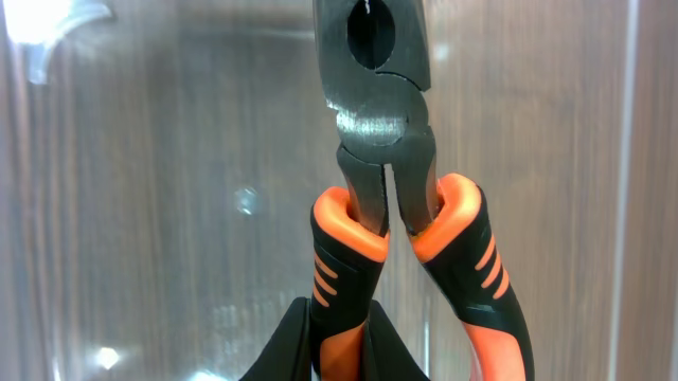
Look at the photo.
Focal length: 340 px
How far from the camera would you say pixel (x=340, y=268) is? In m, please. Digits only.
0.069

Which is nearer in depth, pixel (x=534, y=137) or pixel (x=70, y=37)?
pixel (x=70, y=37)

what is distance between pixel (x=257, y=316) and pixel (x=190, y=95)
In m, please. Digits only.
0.097

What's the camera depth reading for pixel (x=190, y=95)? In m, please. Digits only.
0.135

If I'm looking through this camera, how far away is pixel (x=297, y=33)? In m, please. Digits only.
0.140

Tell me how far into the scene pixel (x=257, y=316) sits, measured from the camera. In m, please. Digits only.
0.150

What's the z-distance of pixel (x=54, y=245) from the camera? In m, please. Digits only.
0.131

